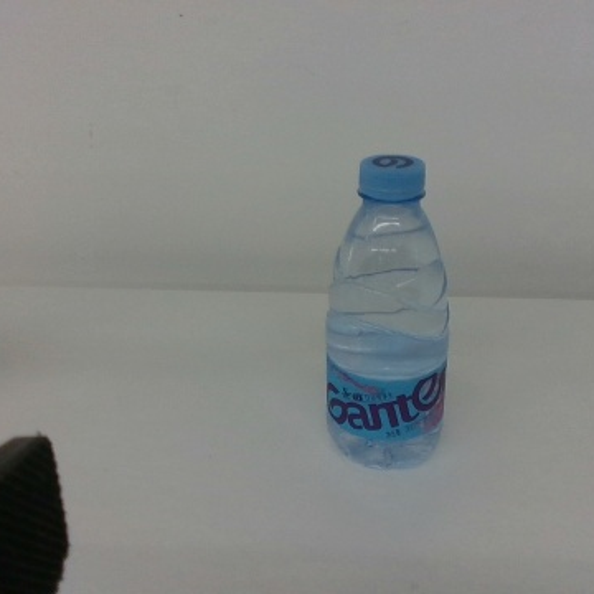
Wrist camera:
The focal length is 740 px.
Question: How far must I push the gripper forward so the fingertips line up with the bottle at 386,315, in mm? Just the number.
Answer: 225

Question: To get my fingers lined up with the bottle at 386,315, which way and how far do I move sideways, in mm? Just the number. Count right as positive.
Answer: 29

